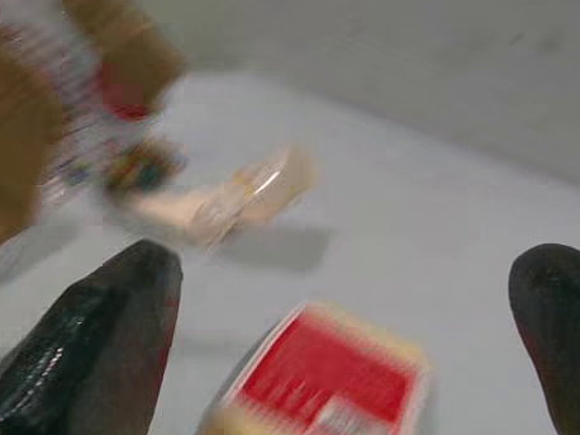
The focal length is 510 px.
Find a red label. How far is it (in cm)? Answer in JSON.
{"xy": [321, 382], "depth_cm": 26.2}
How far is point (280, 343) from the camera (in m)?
0.278
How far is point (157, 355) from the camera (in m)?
0.091
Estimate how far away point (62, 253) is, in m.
0.343
